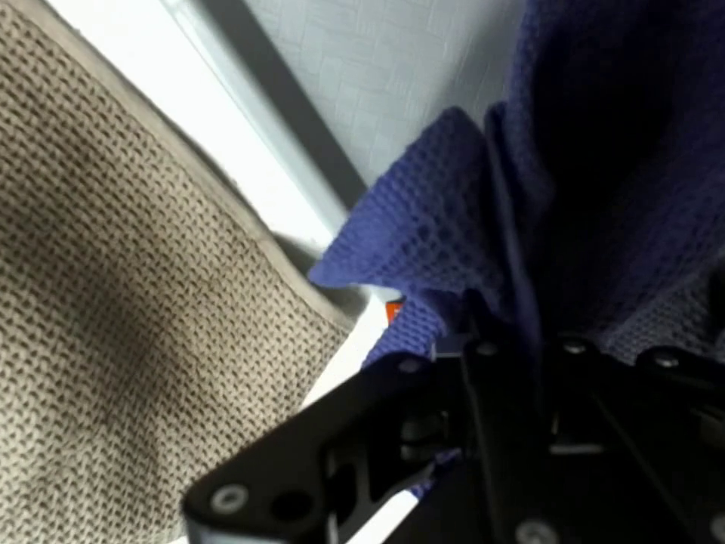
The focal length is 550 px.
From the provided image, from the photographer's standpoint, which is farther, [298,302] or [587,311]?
[298,302]

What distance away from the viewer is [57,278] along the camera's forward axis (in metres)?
0.21

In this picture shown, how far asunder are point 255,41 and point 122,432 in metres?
0.16

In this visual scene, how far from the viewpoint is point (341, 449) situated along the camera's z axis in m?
0.10

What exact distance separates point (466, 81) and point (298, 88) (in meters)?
0.06

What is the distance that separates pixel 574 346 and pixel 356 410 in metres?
0.05

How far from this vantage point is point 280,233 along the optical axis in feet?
0.79

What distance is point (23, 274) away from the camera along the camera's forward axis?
20.3cm

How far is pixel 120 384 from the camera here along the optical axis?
0.23m

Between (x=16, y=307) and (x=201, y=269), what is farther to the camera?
(x=201, y=269)

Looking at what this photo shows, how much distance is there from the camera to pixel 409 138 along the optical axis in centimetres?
21.7

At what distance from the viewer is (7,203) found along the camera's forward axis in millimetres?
203

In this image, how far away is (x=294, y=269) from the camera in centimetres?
23.4

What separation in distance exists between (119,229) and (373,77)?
0.12m

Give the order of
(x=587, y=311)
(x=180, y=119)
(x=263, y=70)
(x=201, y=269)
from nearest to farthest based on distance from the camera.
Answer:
(x=587, y=311) → (x=263, y=70) → (x=180, y=119) → (x=201, y=269)

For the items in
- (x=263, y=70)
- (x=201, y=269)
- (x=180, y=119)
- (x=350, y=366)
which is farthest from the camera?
(x=350, y=366)

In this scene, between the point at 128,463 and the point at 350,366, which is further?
the point at 350,366

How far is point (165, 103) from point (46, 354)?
101 mm

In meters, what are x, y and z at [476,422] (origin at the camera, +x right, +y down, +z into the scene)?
(0.020, 0.026, 0.093)

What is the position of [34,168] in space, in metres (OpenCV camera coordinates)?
(-0.118, -0.037, 0.207)

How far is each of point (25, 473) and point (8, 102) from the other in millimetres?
133

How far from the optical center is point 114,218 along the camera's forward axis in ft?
0.73

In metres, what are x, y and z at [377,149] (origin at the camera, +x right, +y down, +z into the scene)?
(0.006, -0.049, 0.219)
